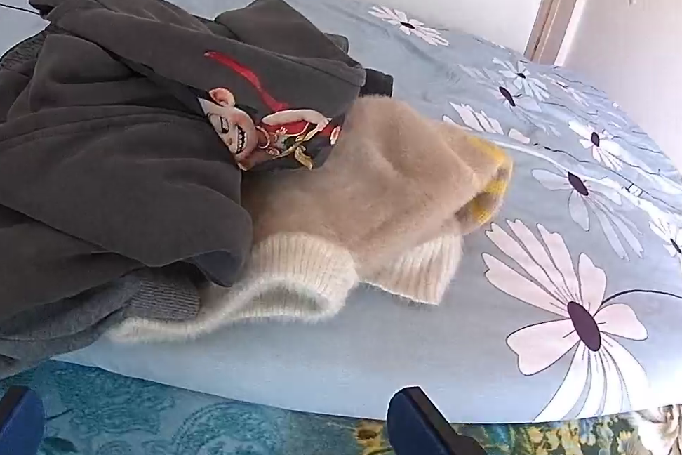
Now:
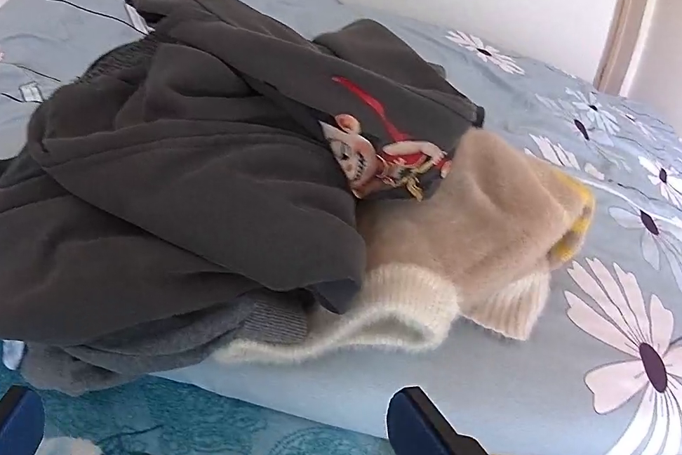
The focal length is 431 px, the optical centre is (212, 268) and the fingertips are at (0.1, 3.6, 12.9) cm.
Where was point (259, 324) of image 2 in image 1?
[147, 302]
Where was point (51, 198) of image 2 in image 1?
out of view
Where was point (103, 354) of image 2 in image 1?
[3, 341]
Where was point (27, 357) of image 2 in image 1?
out of view
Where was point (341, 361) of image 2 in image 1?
[236, 335]
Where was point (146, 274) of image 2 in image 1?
[35, 260]
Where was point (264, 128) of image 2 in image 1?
[144, 108]
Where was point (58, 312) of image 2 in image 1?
out of view
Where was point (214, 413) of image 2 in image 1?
[121, 394]
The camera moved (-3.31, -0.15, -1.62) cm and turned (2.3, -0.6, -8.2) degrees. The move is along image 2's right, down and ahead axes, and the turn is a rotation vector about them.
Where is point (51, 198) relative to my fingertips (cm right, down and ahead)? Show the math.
Match in image 1: out of view, so can't triangulate
Estimated depth ≈ 28.2 cm
Right of the camera ≈ -11.2 cm
Down from the camera ≈ -4.8 cm
Offset = (right, down, depth) − fingertips = (-11.2, -4.8, 28.2) − (0.1, 3.6, 12.9) = (-11.3, -8.4, 15.3) cm
Would the fingertips close on that exact spot? no
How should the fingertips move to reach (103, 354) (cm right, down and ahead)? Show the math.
Match in image 1: (3, 341)
Lens distortion: too large to triangulate
Estimated depth ≈ 27.6 cm
Right of the camera ≈ -7.3 cm
Down from the camera ≈ 5.7 cm
Offset = (right, down, depth) − fingertips = (-7.3, 5.7, 27.6) − (0.1, 3.6, 12.9) = (-7.4, 2.1, 14.7) cm
Would the fingertips close on that exact spot? no
